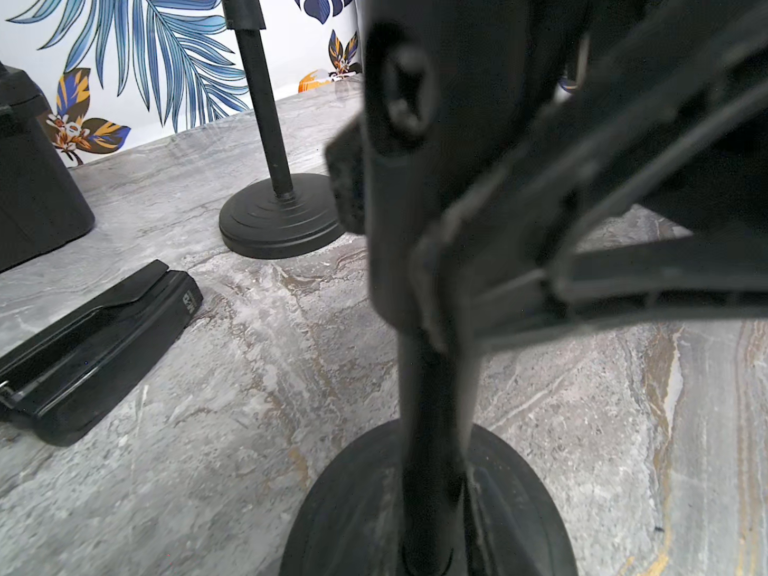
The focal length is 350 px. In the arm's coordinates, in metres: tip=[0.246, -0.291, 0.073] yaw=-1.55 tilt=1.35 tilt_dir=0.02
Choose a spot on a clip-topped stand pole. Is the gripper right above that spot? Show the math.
Clip-topped stand pole: pixel (280, 216)
Spot straight below the gripper: (435, 570)
Gap right in the image ≈ -0.127 m
Gap up in the image ≈ 0.222 m
Image right, in the arm's axes = (cos(yaw), sin(yaw)) = (cos(-1.55), sin(-1.55)) = (0.021, -1.000)
Image up, in the arm's axes = (-sin(yaw), cos(yaw)) = (1.000, 0.021)
Move = gap right × image right + gap up × image up = -0.127 × (0.021, -1.000) + 0.222 × (1.000, 0.021) = (0.219, 0.132) m
Target = tip + move = (0.246, -0.291) + (0.219, 0.132) = (0.465, -0.159) m
Length of the move = √(0.219² + 0.132²) = 0.256 m
Lined up (within 0.02 m)? 0.256 ≥ 0.02, so no
